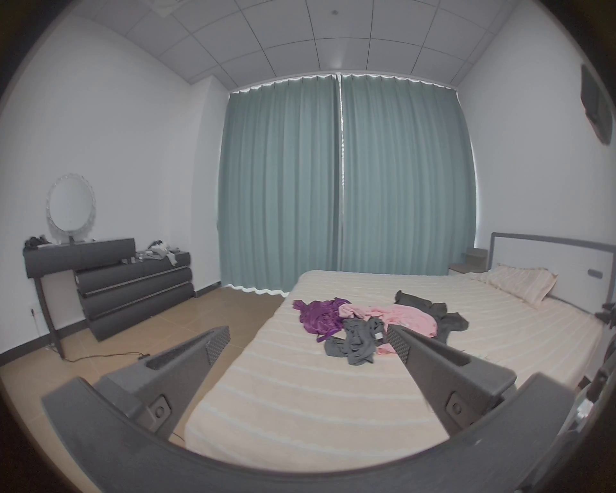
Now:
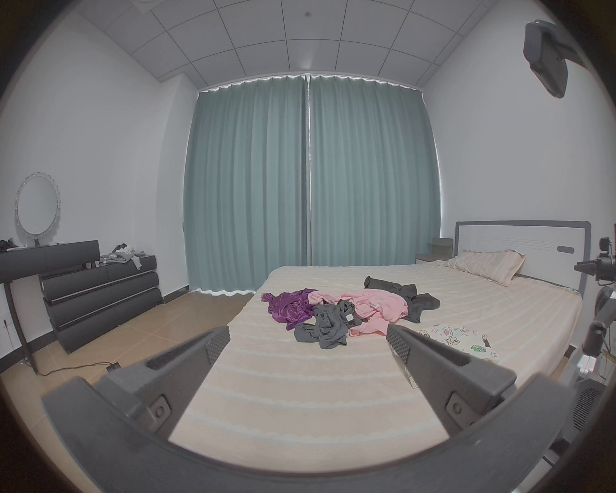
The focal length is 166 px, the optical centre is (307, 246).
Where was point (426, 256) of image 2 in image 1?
[460, 267]
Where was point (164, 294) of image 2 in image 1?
[196, 288]
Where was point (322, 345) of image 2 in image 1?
[351, 361]
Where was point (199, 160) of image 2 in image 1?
[233, 161]
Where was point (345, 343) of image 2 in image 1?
[372, 361]
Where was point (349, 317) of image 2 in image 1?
[379, 335]
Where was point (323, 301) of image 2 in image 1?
[354, 315]
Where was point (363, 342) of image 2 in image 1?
[390, 361]
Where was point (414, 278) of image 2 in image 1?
[446, 293]
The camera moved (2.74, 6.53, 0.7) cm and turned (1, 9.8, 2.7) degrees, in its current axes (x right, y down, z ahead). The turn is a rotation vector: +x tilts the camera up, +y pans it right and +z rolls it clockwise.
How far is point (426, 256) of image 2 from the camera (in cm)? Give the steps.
In image 1: (460, 267)
Lens distortion: too large to triangulate
Depth ≈ 184.2 cm
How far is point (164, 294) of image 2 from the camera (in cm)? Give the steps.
In image 1: (196, 288)
Lens distortion: too large to triangulate
Depth ≈ 144.8 cm
